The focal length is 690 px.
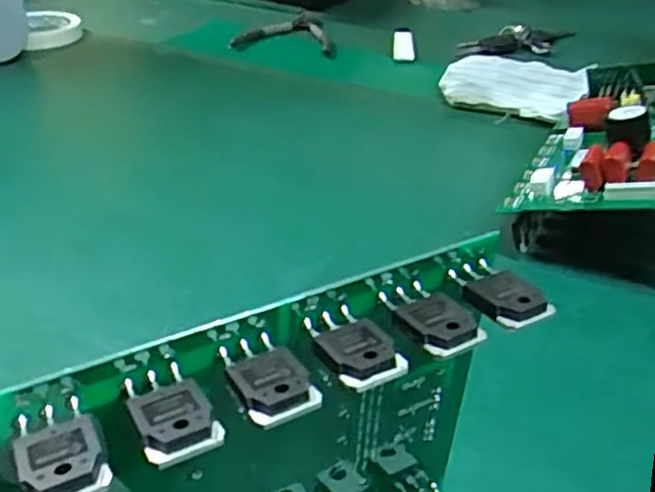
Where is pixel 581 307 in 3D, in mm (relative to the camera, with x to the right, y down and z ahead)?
(138, 34, 378)

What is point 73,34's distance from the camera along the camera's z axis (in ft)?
2.512

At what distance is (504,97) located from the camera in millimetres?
607

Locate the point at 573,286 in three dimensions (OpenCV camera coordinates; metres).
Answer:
(0.139, 0.023, 0.393)

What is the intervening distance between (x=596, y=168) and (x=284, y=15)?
560 millimetres

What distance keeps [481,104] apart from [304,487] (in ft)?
1.416

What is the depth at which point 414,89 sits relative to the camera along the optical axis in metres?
0.648

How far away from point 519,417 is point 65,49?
64.8cm

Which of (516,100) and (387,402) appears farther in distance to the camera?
(516,100)

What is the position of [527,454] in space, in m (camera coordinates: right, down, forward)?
(0.086, 0.090, 0.298)

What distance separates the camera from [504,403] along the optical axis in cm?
32.2

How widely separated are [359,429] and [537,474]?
11.2 centimetres

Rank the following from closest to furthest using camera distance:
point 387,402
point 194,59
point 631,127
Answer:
point 387,402 < point 631,127 < point 194,59

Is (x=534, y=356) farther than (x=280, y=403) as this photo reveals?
Yes

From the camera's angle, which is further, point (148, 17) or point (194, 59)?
point (148, 17)

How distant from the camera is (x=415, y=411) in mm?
230

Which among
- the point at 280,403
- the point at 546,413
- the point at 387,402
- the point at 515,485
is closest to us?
the point at 280,403

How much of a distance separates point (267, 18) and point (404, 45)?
0.173 m

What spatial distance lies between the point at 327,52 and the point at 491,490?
54.2cm

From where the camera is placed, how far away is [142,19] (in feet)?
2.715

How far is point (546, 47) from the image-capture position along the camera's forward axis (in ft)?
2.535

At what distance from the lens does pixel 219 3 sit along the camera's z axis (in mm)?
910

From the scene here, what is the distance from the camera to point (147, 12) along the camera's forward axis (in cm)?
84.7
